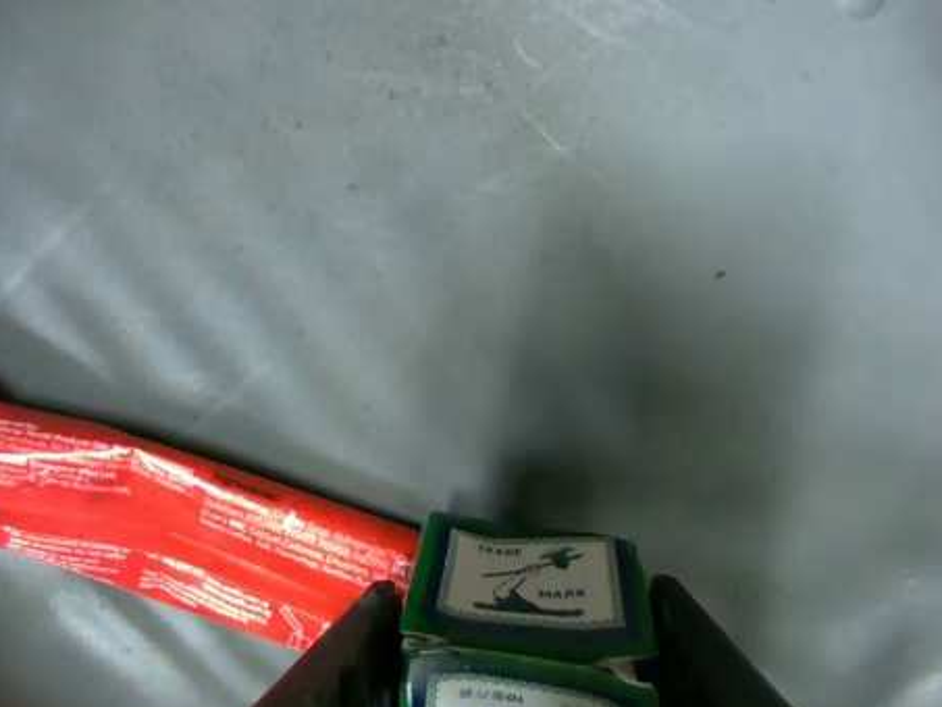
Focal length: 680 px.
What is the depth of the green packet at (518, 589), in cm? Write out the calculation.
Physical size ≈ 2.9 cm
Edges: (414, 575), (649, 607)
Size in pixels = √((649 − 414)² + (607 − 575)²) = 237 px
Depth = focal length × physical size ÷ size in pixels = 680 × 2.9 ÷ 237 = 8.3 cm
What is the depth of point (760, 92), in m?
0.099
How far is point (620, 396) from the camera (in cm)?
11.0
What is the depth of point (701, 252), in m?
0.104
